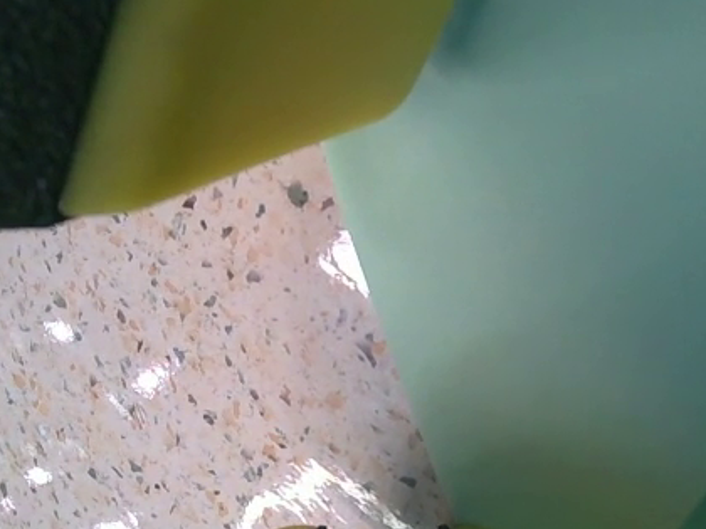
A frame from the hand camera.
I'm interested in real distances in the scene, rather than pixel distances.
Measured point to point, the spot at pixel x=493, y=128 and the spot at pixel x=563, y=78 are 0.9 centimeters apart.
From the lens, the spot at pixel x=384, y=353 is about 9.1 centimeters away.
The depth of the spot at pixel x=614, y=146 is 6.8 centimeters.
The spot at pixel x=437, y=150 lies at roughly 8.0 centimeters from the camera.
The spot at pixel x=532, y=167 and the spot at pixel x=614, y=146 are 0.9 centimeters apart.
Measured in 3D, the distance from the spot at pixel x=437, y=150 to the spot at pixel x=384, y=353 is 2.9 centimeters.
